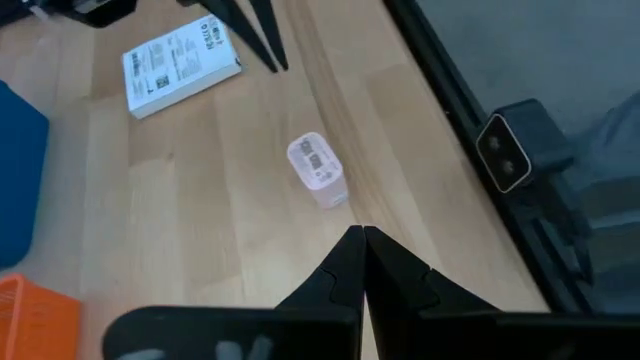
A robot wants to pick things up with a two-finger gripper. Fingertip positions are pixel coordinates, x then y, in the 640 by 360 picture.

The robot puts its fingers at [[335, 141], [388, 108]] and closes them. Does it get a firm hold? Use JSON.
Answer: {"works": false, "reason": "misses"}

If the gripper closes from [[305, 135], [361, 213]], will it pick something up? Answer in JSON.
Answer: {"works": true}

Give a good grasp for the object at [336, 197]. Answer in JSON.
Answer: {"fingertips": [[294, 195], [350, 159]]}

